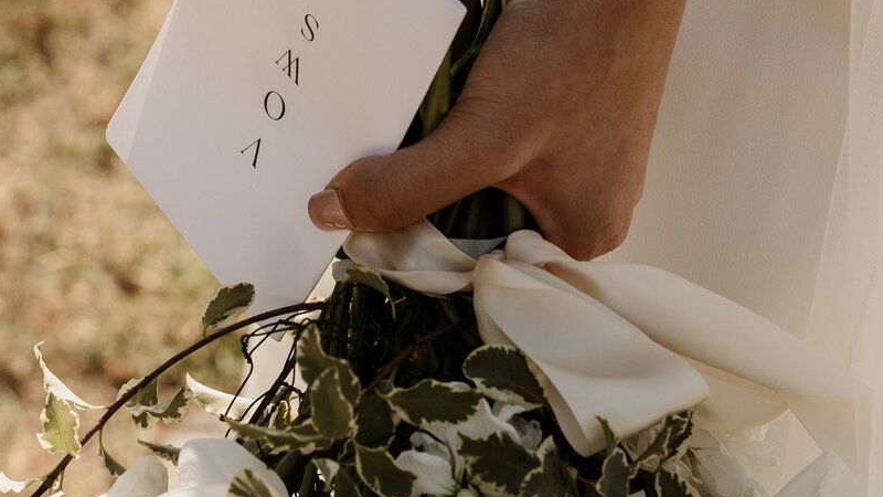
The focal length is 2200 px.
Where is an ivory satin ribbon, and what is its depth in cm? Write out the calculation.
Location: (627, 340)
Opposite edges: (349, 241), (861, 420)
Size in the image = √((861 - 349)² + (420 - 241)²) = 542 px
Real size ≈ 14.8 cm
Depth = focal length · real size / size in the image = 2200 · 14.8 / 542 = 60.1 cm
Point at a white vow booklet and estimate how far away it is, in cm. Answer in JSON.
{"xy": [277, 70], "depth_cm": 63.5}
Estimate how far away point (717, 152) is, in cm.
73.6
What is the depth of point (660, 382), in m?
0.58
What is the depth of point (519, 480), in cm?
53.7
